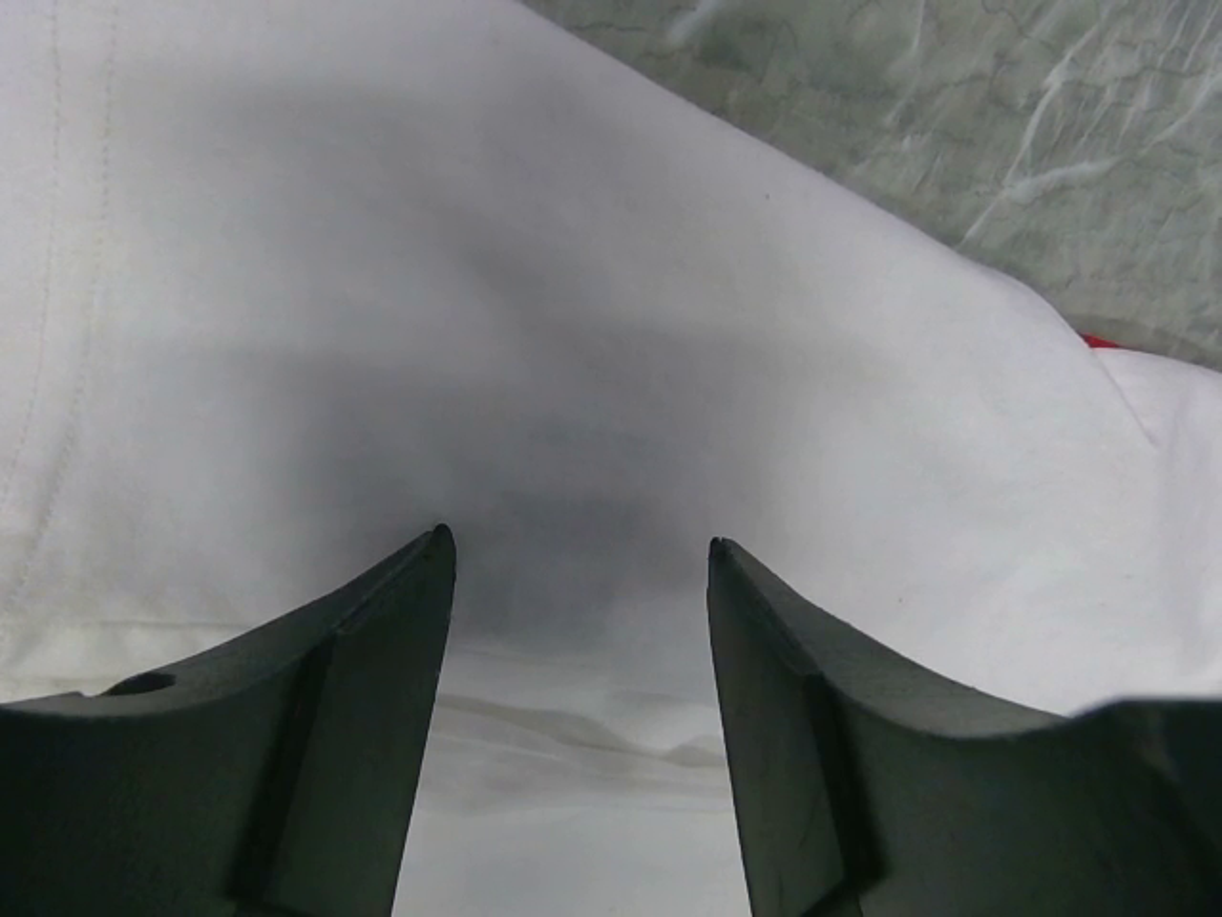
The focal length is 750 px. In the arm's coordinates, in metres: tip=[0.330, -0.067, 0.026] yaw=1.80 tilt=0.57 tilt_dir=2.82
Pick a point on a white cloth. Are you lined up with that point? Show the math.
White cloth: at (367, 272)
Where the gripper would land: (557, 513)
Gap right in the picture ≈ -0.034 m
Gap up in the picture ≈ 0.054 m
Picture right, in the arm's axes = (cos(yaw), sin(yaw)) = (cos(1.80), sin(1.80)) = (-0.227, 0.974)
Picture up, in the arm's axes = (-sin(yaw), cos(yaw)) = (-0.974, -0.227)
Move = gap right · picture right + gap up · picture up = -0.034 · (-0.227, 0.974) + 0.054 · (-0.974, -0.227) = (-0.045, -0.045) m
Target = tip + move = (0.330, -0.067) + (-0.045, -0.045) = (0.285, -0.112) m
Distance to move = √((-0.045)² + (-0.045)²) = 0.064 m
Lined up (within 0.02 m)? 0.064 ≥ 0.02, so no
